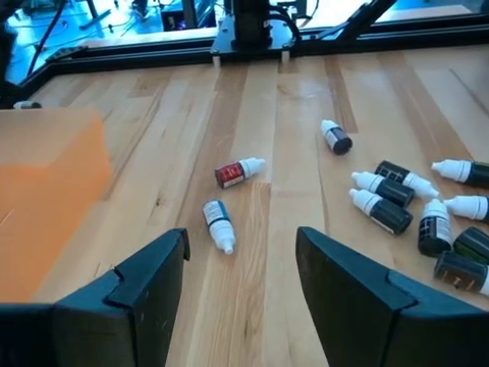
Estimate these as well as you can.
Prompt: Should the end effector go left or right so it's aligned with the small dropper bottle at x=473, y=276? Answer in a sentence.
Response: To center on the small dropper bottle at x=473, y=276, the arm must translate right.

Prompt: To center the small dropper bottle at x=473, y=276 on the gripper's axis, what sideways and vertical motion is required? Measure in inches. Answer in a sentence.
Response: The sideways and vertical offset from the gripper's axis to the small dropper bottle at x=473, y=276 is 5.8 in right and 2.4 in down.

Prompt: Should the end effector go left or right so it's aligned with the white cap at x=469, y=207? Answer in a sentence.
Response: To center on the white cap at x=469, y=207, the arm must translate right.

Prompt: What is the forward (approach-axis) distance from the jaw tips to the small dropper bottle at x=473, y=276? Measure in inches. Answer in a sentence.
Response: The approach-axis offset between the TCP and the small dropper bottle at x=473, y=276 is 2.7 in.

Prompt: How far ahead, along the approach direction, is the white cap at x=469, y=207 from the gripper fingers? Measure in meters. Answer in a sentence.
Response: Counting only the direction the gripper points, the white cap at x=469, y=207 is ahead of the jaw tips by 0.121 m.

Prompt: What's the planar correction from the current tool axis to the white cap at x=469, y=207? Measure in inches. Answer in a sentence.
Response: In the gripper frame, pointing the fingers straight at the white cap at x=469, y=207 calls for a shift of 6.9 in right and 1.6 in down.

